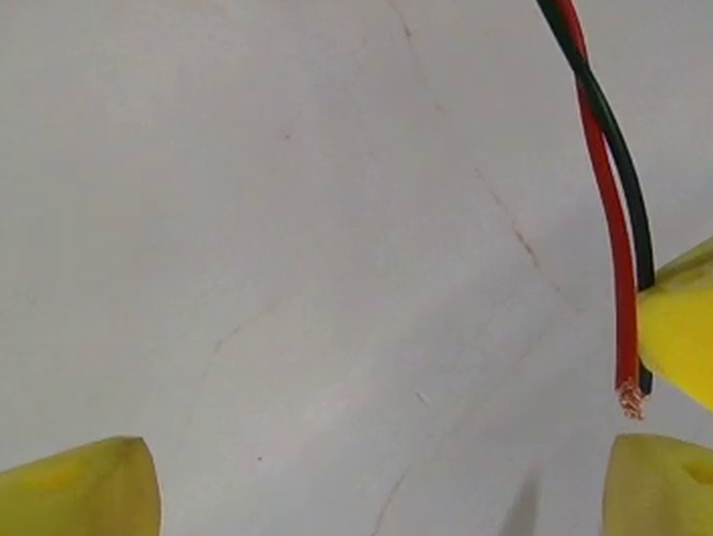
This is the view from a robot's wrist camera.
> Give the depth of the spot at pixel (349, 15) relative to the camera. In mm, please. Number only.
212
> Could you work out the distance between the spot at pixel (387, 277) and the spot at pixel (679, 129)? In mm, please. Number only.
144
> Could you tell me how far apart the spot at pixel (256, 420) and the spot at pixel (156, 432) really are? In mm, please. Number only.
25
